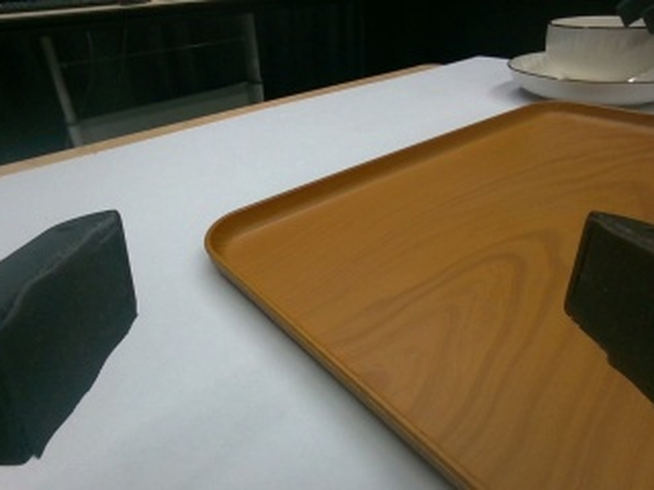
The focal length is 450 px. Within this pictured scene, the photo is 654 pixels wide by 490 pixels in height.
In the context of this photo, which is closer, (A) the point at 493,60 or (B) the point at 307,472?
(B) the point at 307,472

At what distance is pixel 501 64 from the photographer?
66.5cm

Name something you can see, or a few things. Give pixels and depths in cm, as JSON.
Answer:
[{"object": "bowl", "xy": [603, 47], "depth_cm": 43.9}, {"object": "tray", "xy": [501, 205], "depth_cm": 27.1}]

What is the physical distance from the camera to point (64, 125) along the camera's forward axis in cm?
151.5

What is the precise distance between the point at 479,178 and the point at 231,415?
232 millimetres

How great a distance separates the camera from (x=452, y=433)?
0.464ft

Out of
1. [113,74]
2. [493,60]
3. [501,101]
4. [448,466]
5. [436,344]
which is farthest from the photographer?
[113,74]

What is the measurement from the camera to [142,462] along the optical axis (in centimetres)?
13.9

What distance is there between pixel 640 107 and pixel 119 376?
1.648 ft

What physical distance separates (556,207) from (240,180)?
21.4 cm

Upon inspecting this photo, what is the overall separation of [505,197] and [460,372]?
0.156 m

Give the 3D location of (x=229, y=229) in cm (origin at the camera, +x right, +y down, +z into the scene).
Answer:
(-5.5, -0.9, 25.0)

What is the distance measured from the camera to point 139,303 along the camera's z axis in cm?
20.9

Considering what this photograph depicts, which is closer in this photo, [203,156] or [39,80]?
[203,156]

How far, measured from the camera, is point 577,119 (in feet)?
1.333

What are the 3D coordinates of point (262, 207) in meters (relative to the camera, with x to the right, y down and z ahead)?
(-0.038, -0.022, 0.263)

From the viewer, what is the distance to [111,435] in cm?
14.8

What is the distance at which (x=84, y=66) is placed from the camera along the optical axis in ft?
4.841
